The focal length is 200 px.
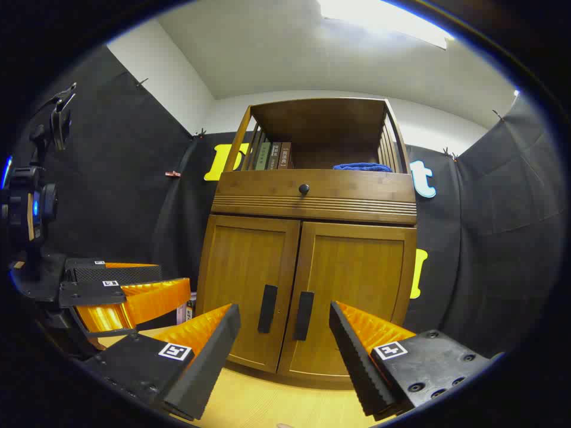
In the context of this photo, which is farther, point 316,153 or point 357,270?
point 316,153

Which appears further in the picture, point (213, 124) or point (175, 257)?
point (213, 124)

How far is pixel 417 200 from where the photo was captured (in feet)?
3.01

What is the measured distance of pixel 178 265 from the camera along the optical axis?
97.8 centimetres

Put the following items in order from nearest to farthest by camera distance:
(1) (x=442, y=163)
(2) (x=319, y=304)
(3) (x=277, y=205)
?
(2) (x=319, y=304) < (3) (x=277, y=205) < (1) (x=442, y=163)

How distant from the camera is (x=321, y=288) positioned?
39.5 centimetres

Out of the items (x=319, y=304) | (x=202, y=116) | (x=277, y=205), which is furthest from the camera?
(x=202, y=116)

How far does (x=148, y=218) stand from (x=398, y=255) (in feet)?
3.75

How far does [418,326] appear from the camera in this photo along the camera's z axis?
722 millimetres

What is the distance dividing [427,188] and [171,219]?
1.56 metres

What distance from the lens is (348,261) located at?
398 mm

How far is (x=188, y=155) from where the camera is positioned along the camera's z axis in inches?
46.02

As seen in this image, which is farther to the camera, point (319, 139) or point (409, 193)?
point (319, 139)

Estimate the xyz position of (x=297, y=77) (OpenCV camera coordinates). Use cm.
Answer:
(13.8, -179.0, 167.3)

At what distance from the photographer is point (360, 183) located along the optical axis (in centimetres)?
44.9

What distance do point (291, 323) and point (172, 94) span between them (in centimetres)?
229.4

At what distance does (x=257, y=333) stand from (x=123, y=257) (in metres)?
0.81

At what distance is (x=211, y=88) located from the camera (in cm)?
183.6

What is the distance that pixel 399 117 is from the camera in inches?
56.76

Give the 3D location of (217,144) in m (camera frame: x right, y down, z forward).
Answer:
(-0.456, -0.537, 1.165)

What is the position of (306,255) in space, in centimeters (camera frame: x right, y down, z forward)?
(4.9, 10.9, 42.7)

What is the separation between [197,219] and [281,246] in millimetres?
742

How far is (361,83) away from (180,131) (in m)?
1.98
